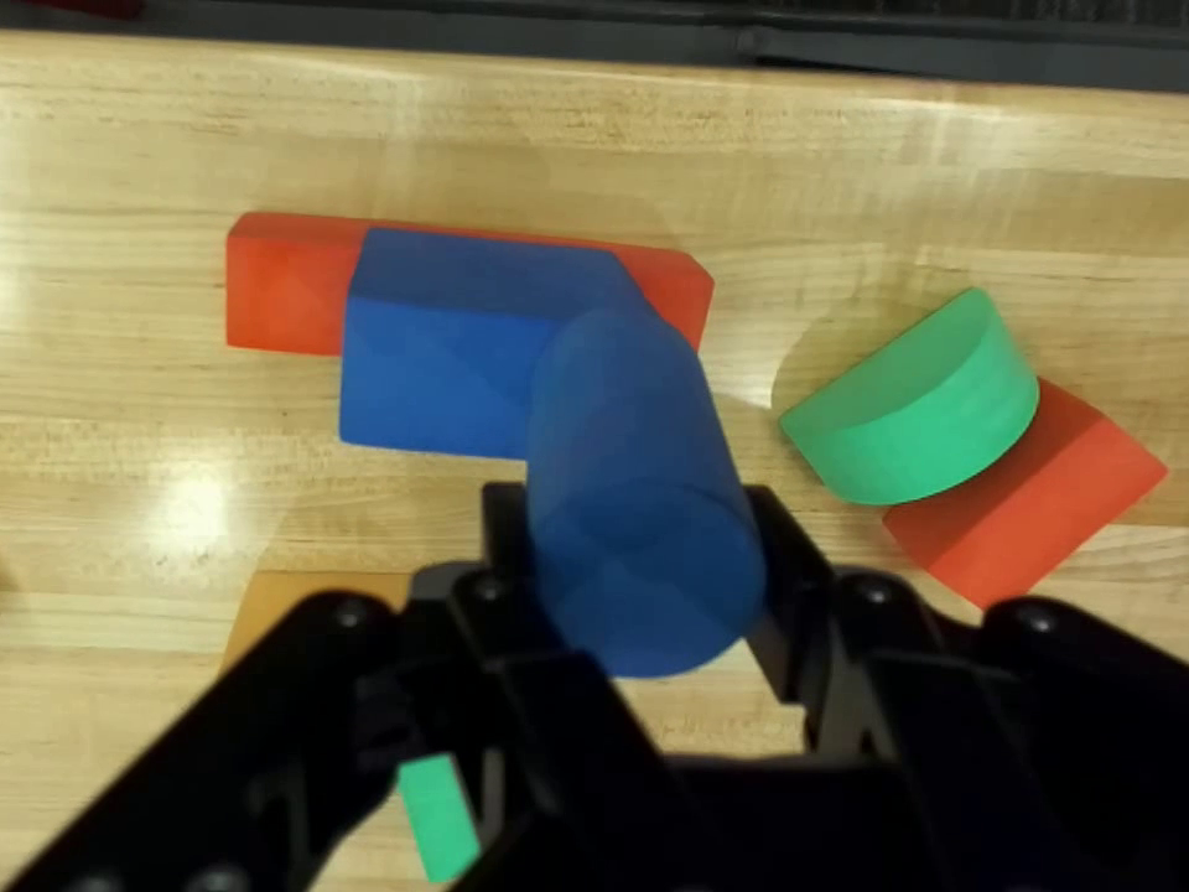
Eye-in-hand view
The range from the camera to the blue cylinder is 0.137 meters.
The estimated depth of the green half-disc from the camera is 0.293 meters.
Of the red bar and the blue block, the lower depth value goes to the blue block.
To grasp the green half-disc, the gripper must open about 0.053 meters.
